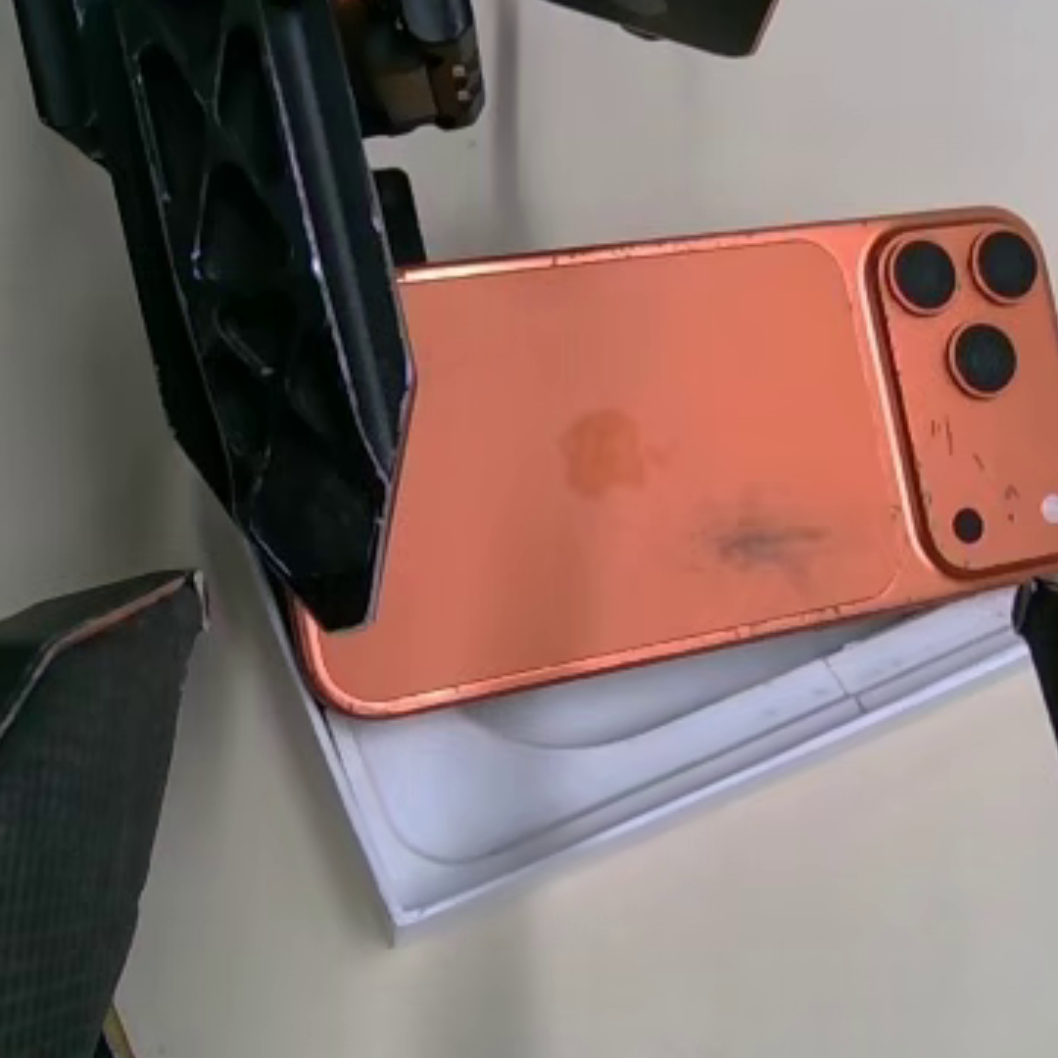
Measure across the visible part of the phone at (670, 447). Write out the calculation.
Physical size ≈ 7.7 cm
Edge pixels: (628, 247), (712, 647)
Size in pixels = √((712 - 628)² + (647 - 247)²) = 409 px
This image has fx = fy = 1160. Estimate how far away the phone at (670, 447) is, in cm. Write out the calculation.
Distance from the camera = focal length × physical size / size in pixels = 1160 × 7.7 / 409 = 21.8 cm
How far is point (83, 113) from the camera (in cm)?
14.3
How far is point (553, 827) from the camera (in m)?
0.209
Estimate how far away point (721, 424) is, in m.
0.220
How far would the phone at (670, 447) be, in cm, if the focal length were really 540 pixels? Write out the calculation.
Distance from the camera = focal length × physical size / size in pixels = 540 × 7.7 / 409 = 10.2 cm
